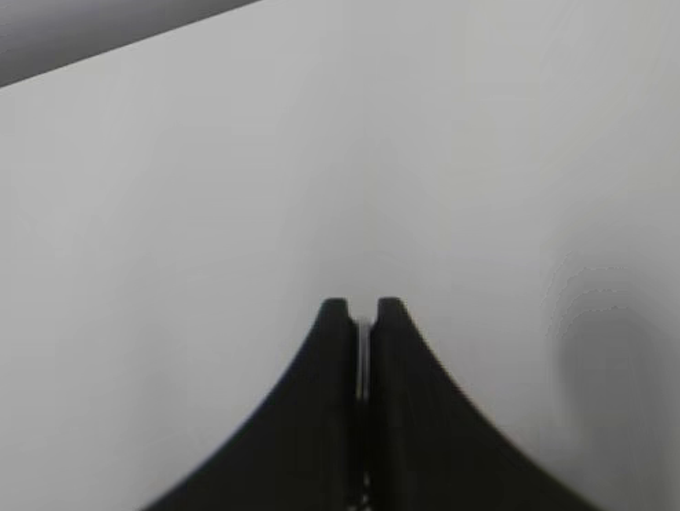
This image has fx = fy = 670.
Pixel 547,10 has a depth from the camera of 22.2 cm.
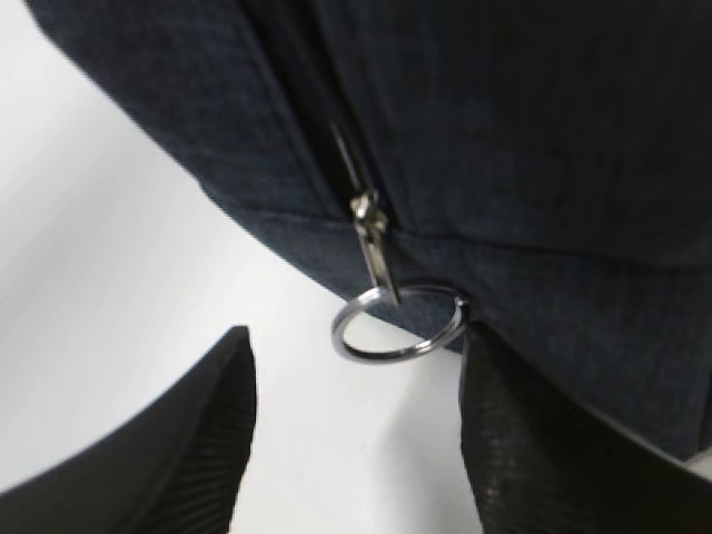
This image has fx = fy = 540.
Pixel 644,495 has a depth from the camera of 6.2 cm.
